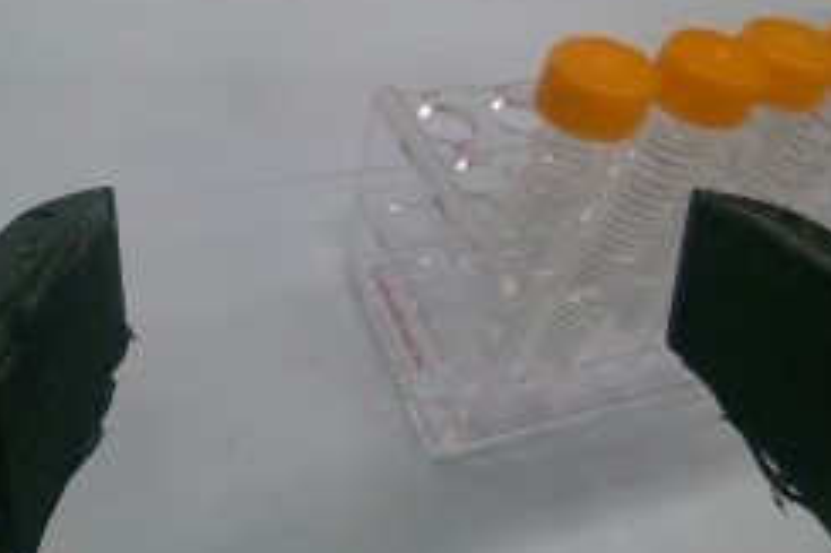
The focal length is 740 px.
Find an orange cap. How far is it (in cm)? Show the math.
Location: (598, 76)
Edges: (542, 70), (649, 106)
Apparent size = √((649 - 542)² + (106 - 70)²) = 113 px
Physical size ≈ 2.0 cm
Depth = focal length · physical size / apparent size = 740 · 2.0 / 113 = 13.1 cm
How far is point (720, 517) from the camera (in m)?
0.205
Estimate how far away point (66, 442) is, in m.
0.077
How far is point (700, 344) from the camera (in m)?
0.094
